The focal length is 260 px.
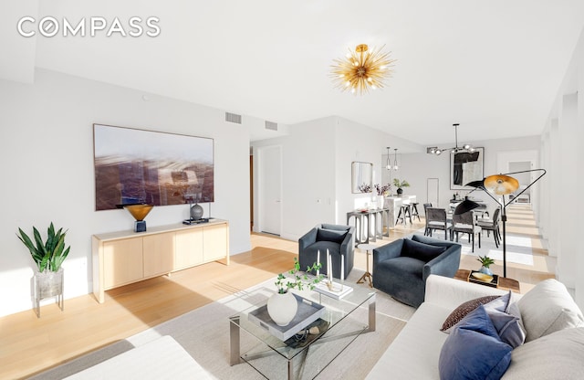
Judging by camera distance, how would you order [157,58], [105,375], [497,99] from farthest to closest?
1. [497,99]
2. [157,58]
3. [105,375]

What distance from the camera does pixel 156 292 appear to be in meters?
3.50

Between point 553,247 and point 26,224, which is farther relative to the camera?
point 553,247

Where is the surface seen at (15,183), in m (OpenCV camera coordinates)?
(-3.18, -0.08, 3.00)

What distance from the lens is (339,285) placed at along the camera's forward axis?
8.75 ft

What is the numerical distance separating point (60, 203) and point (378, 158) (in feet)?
22.1

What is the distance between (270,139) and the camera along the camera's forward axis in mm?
6805

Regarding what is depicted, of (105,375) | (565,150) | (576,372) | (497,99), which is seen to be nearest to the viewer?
(576,372)

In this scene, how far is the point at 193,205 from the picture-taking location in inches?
178

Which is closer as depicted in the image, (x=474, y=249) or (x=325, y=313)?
(x=325, y=313)

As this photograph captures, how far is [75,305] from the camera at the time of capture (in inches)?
124

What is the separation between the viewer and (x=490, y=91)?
13.6 ft

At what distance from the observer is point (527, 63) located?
3154 millimetres

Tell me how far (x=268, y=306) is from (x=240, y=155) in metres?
3.75

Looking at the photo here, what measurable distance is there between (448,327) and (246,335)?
1750 millimetres

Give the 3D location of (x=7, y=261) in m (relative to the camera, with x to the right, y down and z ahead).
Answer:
(-3.23, 0.81, 2.95)

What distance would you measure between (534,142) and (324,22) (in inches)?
374

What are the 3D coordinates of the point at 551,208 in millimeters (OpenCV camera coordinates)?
(5017, 362, 5027)

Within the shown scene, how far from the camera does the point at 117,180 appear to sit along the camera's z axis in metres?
3.69

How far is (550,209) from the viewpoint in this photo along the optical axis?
5.07 meters

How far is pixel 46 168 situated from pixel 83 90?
1104 millimetres

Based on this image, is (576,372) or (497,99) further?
(497,99)

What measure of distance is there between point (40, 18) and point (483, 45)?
420cm
